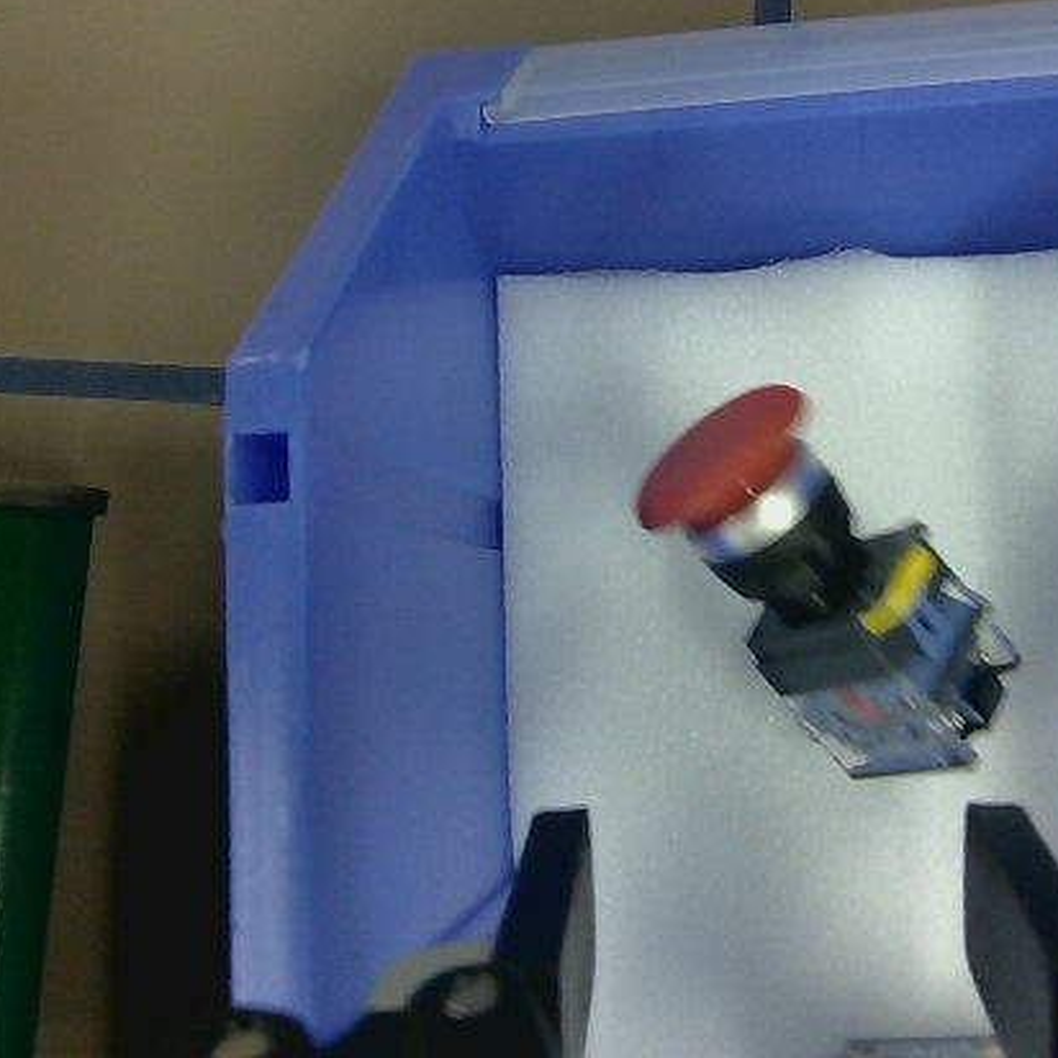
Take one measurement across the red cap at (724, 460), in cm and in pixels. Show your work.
True size ≈ 4.0 cm
Edges: (646, 528), (800, 396)
Size in the image = √((800 - 646)² + (528 - 396)²) = 203 px
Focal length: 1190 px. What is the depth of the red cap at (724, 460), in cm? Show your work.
Depth = focal length × true size / size in the image = 1190 × 4.0 / 203 = 23.4 cm
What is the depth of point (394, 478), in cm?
21.0
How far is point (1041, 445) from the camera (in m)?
0.27
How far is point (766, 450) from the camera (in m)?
0.23
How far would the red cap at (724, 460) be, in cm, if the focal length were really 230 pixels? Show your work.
Depth = focal length × true size / size in the image = 230 × 4.0 / 203 = 4.5 cm
